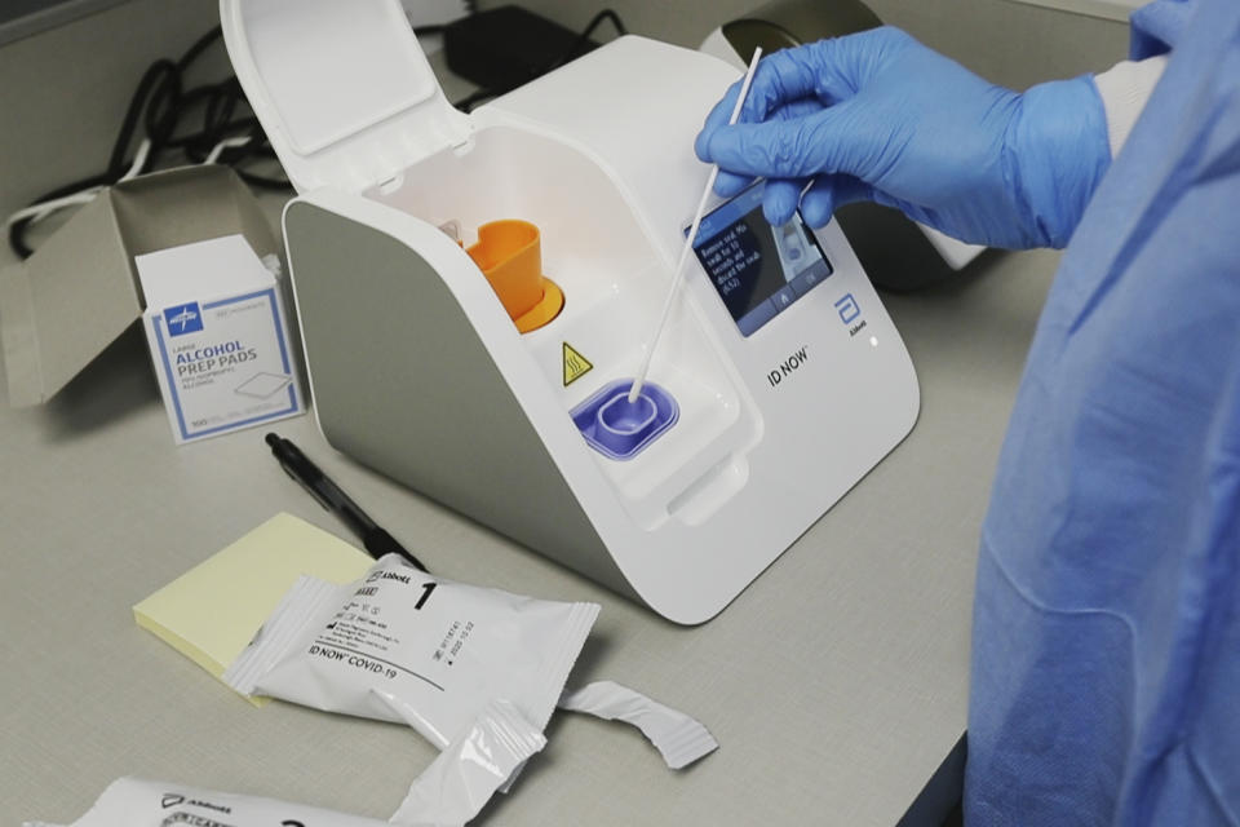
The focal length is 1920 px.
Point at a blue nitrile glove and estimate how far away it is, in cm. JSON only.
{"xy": [913, 140], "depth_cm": 83.7}
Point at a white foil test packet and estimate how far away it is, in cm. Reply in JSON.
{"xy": [415, 650], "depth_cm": 75.9}
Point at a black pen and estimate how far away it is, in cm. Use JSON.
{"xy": [337, 500], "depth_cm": 86.3}
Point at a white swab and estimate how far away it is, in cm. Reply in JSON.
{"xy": [691, 238], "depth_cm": 82.7}
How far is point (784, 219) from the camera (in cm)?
85.6
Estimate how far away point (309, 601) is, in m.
0.796
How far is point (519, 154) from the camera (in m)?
0.856
